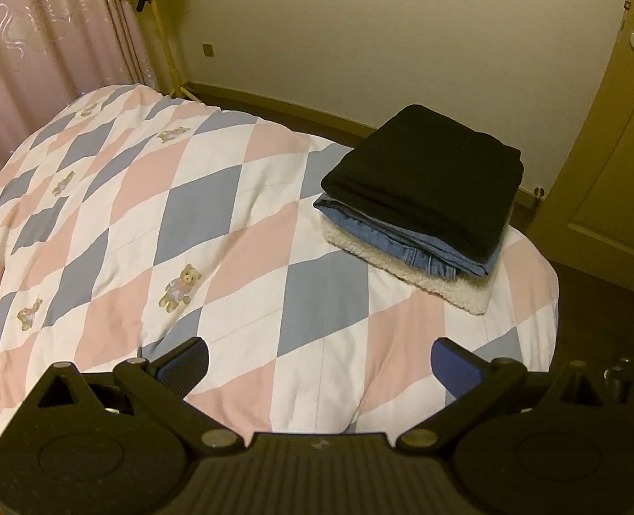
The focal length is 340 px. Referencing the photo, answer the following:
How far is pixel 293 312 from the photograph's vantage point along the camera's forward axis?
0.455 metres

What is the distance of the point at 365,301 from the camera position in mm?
469

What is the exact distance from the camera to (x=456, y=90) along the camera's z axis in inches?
45.92

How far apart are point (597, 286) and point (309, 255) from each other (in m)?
1.293

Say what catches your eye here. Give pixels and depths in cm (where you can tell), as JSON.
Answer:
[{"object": "black garment", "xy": [433, 185], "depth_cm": 40.3}, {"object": "yellow door", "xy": [625, 172]}]

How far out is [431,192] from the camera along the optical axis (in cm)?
39.5

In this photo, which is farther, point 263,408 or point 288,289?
point 288,289

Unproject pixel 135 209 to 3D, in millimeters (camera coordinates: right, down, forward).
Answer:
(-319, -85, 538)

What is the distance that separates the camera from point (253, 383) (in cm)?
40.9

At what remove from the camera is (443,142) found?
0.458 metres

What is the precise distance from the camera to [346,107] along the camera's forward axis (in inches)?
60.64

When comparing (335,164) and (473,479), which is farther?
(335,164)

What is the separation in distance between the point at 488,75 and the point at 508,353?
111.2 centimetres

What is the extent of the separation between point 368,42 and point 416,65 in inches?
8.89

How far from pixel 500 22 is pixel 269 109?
50.54 inches

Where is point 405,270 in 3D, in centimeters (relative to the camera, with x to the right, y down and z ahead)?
(12.2, 1.8, 46.5)

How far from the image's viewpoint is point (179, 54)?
1.783 meters
